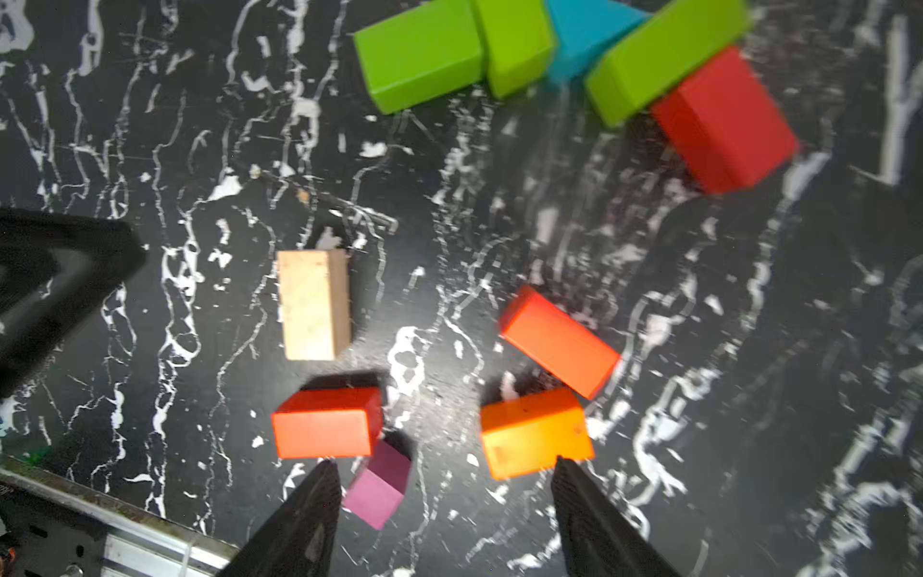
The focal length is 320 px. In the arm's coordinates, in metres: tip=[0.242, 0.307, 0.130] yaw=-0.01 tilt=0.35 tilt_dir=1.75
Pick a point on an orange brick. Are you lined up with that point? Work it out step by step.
Orange brick: pixel (534, 433)
Where the gripper would land: (464, 352)
Error right in the image ≈ 0.041 m
Error up in the image ≈ -0.034 m
Image right, in the arm's axes = (cos(yaw), sin(yaw)) = (cos(-0.01), sin(-0.01)) = (1.000, -0.010)
Image up, in the arm's axes = (-sin(yaw), cos(yaw)) = (0.010, 1.000)
Move = error right * image right + error up * image up = 0.041 * (1.000, -0.010) + (-0.034) * (0.010, 1.000) = (0.041, -0.034) m
Target = tip + move = (0.242, 0.307) + (0.041, -0.034) = (0.283, 0.273) m
Length of the move = sqrt(0.041^2 + (-0.034)^2) = 0.053 m
Lined up (within 0.02 m)? 0.053 >= 0.02, so no
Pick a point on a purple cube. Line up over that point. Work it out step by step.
Purple cube: pixel (376, 482)
Where the gripper would land: (464, 352)
Error right in the image ≈ -0.050 m
Error up in the image ≈ -0.068 m
Image right, in the arm's axes = (cos(yaw), sin(yaw)) = (cos(-0.01), sin(-0.01)) = (1.000, -0.010)
Image up, in the arm's axes = (-sin(yaw), cos(yaw)) = (0.010, 1.000)
Move = error right * image right + error up * image up = -0.050 * (1.000, -0.010) + (-0.068) * (0.010, 1.000) = (-0.051, -0.068) m
Target = tip + move = (0.242, 0.307) + (-0.051, -0.068) = (0.191, 0.239) m
Length of the move = sqrt((-0.051)^2 + (-0.068)^2) = 0.085 m
Lined up to begin with (within 0.02 m)? 0.085 >= 0.02, so no
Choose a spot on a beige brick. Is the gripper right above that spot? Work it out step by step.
Beige brick: pixel (313, 304)
Where the gripper would land: (464, 352)
Error right in the image ≈ -0.083 m
Error up in the image ≈ 0.033 m
Image right, in the arm's axes = (cos(yaw), sin(yaw)) = (cos(-0.01), sin(-0.01)) = (1.000, -0.010)
Image up, in the arm's axes = (-sin(yaw), cos(yaw)) = (0.010, 1.000)
Move = error right * image right + error up * image up = -0.083 * (1.000, -0.010) + 0.033 * (0.010, 1.000) = (-0.083, 0.034) m
Target = tip + move = (0.242, 0.307) + (-0.083, 0.034) = (0.159, 0.341) m
Length of the move = sqrt((-0.083)^2 + 0.034^2) = 0.090 m
Lined up (within 0.02 m)? 0.090 >= 0.02, so no
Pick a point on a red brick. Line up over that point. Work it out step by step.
Red brick: pixel (725, 120)
Where the gripper would land: (464, 352)
Error right in the image ≈ 0.125 m
Error up in the image ≈ 0.120 m
Image right, in the arm's axes = (cos(yaw), sin(yaw)) = (cos(-0.01), sin(-0.01)) = (1.000, -0.010)
Image up, in the arm's axes = (-sin(yaw), cos(yaw)) = (0.010, 1.000)
Move = error right * image right + error up * image up = 0.125 * (1.000, -0.010) + 0.120 * (0.010, 1.000) = (0.126, 0.119) m
Target = tip + move = (0.242, 0.307) + (0.126, 0.119) = (0.368, 0.426) m
Length of the move = sqrt(0.126^2 + 0.119^2) = 0.173 m
Lined up to begin with (within 0.02 m)? 0.173 >= 0.02, so no
